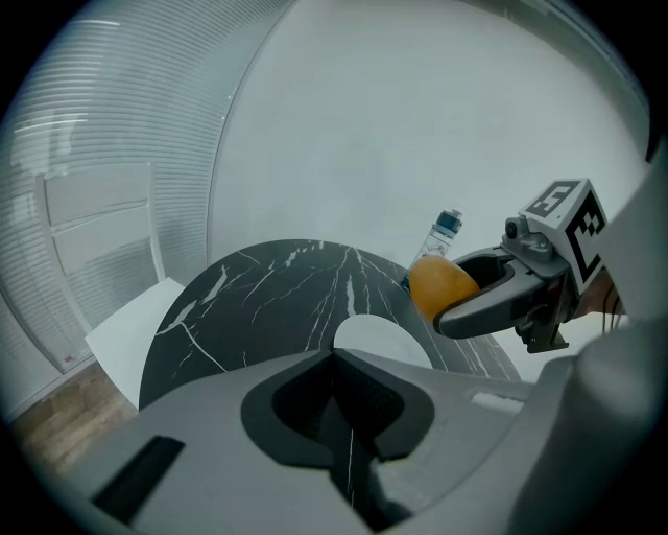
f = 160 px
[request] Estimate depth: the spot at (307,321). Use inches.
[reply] 8.2 in
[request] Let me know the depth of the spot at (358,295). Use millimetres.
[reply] 316 mm
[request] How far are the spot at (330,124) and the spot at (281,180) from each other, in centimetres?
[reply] 33.1 cm
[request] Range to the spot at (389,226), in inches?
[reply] 24.7 in
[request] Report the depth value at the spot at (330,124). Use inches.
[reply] 21.4 in
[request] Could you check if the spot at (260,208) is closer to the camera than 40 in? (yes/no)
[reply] yes
